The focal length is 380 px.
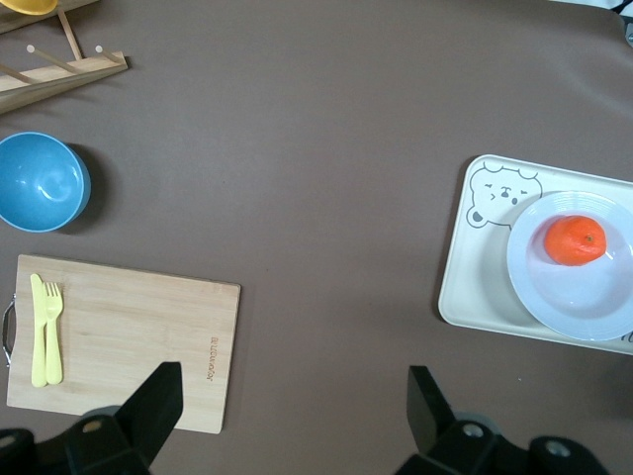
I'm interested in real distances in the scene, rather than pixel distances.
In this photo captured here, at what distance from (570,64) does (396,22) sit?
0.274 meters

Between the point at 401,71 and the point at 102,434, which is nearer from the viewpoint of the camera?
the point at 102,434

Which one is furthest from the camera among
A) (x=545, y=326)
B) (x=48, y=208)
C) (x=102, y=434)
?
(x=545, y=326)

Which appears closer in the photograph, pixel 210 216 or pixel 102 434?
pixel 102 434

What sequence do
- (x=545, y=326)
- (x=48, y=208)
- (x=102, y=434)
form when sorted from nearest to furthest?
(x=102, y=434)
(x=48, y=208)
(x=545, y=326)

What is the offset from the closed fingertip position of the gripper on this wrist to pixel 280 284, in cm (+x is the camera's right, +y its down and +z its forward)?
(-5.0, 0.4, 42.7)

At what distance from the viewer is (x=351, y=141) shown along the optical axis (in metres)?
0.577

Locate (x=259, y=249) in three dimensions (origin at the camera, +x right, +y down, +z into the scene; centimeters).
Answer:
(-9.1, 1.2, 58.6)

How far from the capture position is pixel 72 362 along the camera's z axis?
0.578 metres

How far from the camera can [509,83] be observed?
22.76 inches

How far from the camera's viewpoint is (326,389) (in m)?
0.608

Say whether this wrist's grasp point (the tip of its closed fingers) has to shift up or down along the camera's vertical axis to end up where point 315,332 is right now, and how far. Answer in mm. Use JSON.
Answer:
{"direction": "down", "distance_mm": 80}

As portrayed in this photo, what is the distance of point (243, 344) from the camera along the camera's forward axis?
0.597 metres

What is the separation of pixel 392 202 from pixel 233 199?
9.46 inches

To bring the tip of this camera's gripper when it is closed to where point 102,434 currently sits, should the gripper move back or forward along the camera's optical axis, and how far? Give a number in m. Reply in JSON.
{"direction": "back", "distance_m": 0.064}

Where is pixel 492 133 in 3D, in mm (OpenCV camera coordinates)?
(264, -166, 584)

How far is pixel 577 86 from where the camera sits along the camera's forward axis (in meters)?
0.582

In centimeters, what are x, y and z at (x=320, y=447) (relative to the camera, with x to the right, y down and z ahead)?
(0.2, 33.3, 61.7)

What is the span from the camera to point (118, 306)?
0.571 metres

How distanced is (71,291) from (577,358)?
2.623ft

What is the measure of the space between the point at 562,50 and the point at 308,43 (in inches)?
15.18

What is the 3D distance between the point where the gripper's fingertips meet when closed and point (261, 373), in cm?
46.8

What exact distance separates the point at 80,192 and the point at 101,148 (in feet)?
0.235

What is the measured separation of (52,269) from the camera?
1.851 ft

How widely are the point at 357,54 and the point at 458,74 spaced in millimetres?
155

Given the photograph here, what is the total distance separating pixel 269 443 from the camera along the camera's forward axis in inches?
24.12

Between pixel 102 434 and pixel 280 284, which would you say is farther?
pixel 280 284
